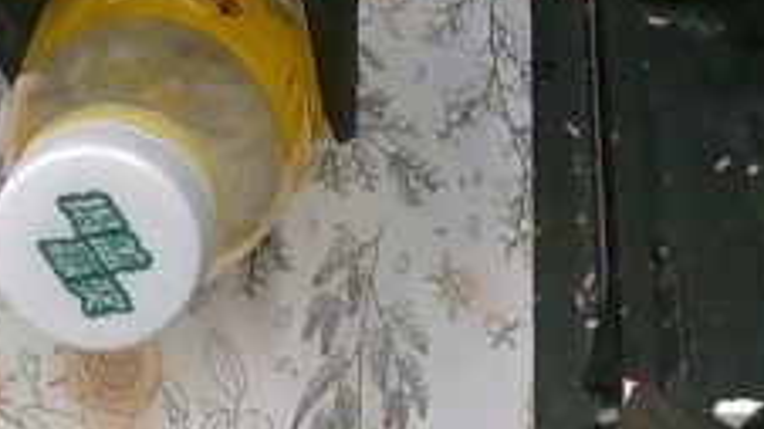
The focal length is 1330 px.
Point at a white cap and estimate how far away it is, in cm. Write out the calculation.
Position in the image: (103, 238)
Endpoints: (43, 329), (158, 137)
Apparent span = sqrt((158 - 43)**2 + (329 - 137)**2) = 224 px
True span ~ 3.1 cm
Depth = focal length * true span / apparent span = 1330 * 3.1 / 224 = 18.4 cm
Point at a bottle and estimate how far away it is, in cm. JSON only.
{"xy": [147, 62], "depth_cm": 21.0}
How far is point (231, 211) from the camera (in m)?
0.203
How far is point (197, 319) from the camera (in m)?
0.366
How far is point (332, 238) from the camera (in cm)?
37.5
